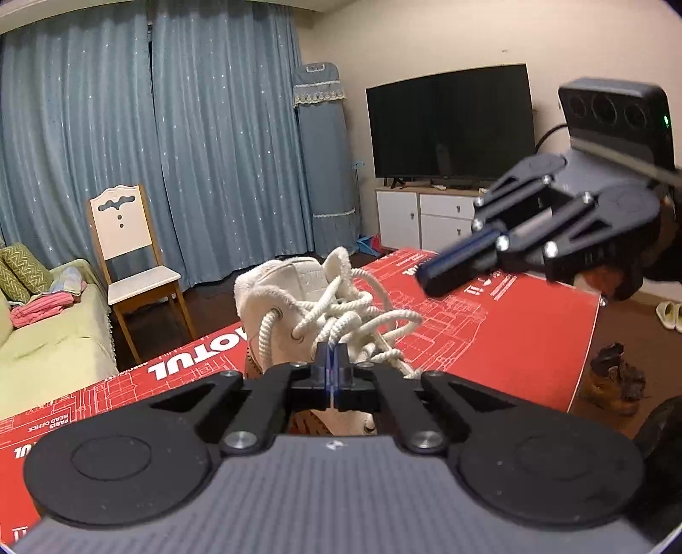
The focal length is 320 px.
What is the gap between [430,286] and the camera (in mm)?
162

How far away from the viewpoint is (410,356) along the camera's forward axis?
318 millimetres

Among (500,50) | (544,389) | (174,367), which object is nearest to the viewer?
(544,389)

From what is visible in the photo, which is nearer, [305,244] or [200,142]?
[200,142]

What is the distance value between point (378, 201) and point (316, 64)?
1.279 metres

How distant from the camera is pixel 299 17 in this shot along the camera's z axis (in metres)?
2.330

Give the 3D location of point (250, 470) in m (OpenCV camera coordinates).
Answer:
(-0.015, 0.035, 0.047)

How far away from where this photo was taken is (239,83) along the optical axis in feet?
7.255

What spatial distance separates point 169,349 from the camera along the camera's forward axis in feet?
5.115

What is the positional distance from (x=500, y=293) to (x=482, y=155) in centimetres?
158.5

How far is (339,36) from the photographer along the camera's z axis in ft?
7.365

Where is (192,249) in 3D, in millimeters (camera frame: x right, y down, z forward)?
(-1087, -173, 2275)

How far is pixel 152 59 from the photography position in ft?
5.591

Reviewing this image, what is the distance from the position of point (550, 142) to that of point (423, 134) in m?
0.849

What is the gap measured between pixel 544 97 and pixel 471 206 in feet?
2.853

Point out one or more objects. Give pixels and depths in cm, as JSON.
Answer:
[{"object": "white shoe", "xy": [294, 315], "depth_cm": 17.7}]

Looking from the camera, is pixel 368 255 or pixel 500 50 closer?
pixel 500 50

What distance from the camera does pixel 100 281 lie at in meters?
1.764
